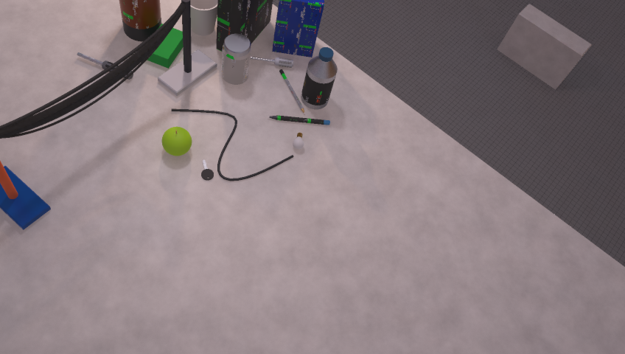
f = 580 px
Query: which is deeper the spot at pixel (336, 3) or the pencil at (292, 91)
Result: spot at pixel (336, 3)
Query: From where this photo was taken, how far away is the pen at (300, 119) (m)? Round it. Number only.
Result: 1.3
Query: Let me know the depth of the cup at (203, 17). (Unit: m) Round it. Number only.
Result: 1.3
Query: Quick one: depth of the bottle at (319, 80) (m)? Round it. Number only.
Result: 1.2
